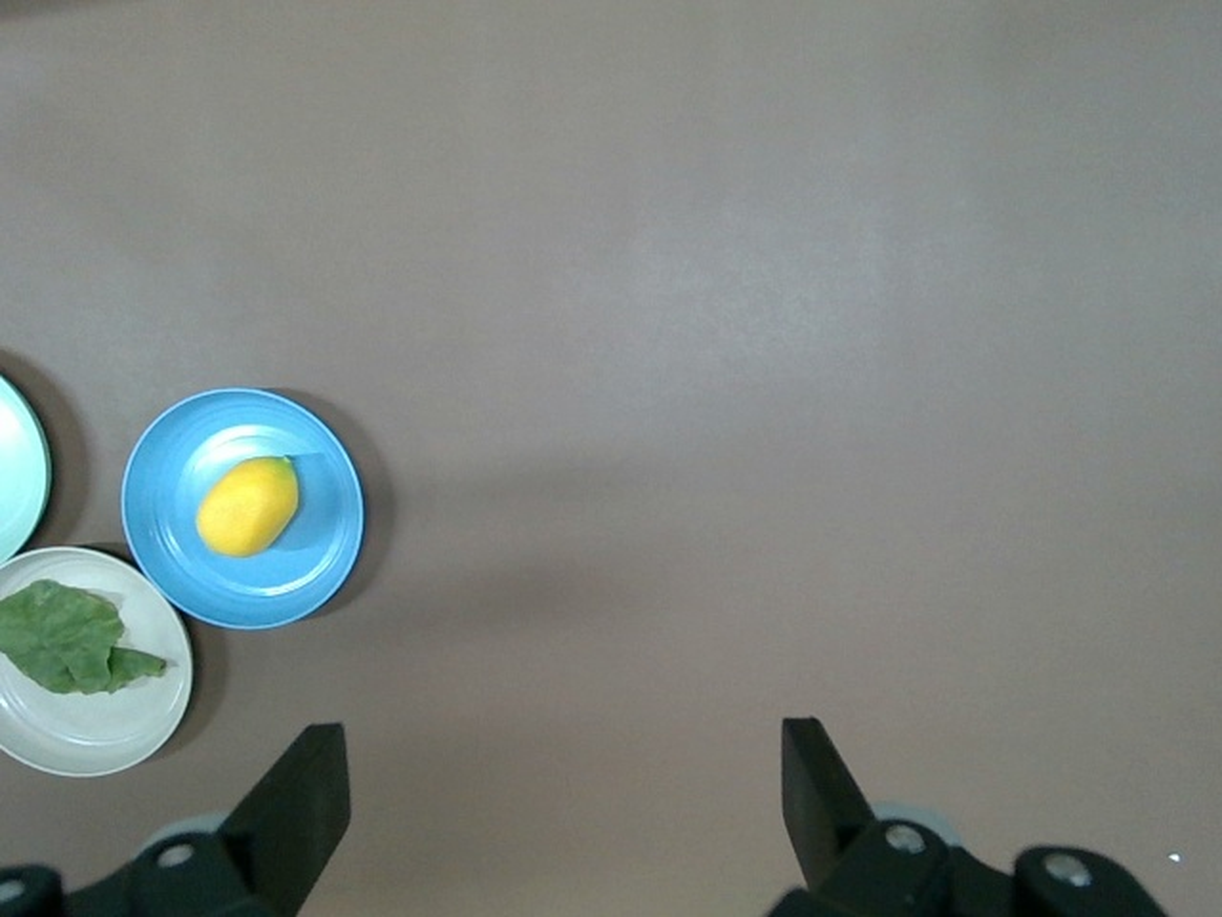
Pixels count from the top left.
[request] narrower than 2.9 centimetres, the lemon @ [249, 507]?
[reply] no
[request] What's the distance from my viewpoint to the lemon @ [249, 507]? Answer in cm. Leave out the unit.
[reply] 54.2
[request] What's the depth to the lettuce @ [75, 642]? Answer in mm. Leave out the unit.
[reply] 595
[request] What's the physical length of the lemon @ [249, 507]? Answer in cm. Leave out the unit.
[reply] 8.5
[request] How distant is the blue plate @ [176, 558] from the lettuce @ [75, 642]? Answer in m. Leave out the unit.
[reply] 0.107
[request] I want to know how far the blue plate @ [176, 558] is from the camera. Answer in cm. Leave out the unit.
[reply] 59.7
